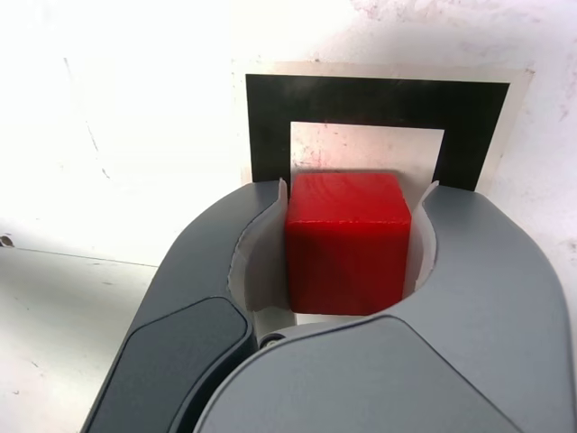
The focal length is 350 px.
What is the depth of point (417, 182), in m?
0.15
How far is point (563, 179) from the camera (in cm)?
14.0
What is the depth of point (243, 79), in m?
0.14
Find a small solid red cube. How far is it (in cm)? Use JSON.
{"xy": [347, 227], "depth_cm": 11.2}
